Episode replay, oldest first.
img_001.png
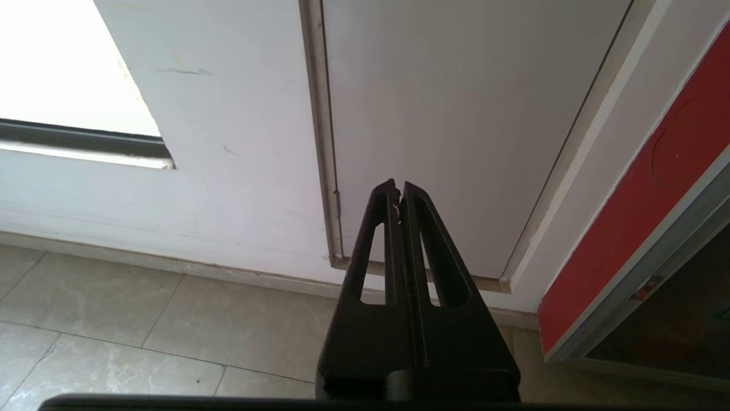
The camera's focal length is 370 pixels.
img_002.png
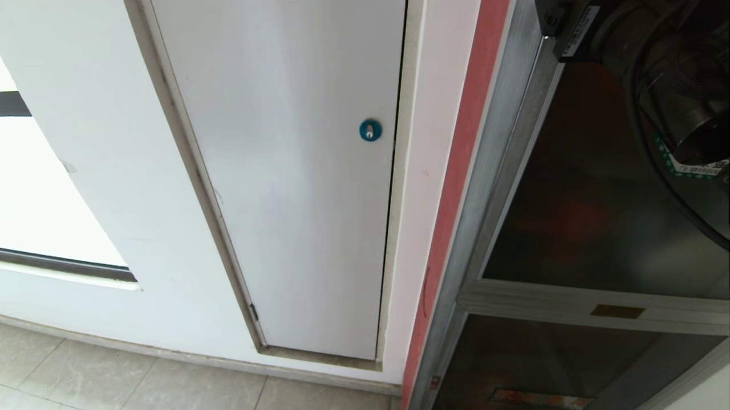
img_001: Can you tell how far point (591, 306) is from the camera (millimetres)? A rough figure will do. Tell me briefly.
From where the picture was taken, point (591, 306) is about 820 millimeters away.
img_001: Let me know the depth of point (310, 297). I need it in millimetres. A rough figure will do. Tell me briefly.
The camera sees point (310, 297) at a depth of 1323 millimeters.
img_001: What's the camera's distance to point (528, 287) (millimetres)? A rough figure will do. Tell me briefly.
Point (528, 287) lies at roughly 1099 millimeters from the camera.
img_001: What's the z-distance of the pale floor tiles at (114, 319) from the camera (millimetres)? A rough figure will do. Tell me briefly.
The z-distance from the camera to the pale floor tiles at (114, 319) is 1267 millimeters.
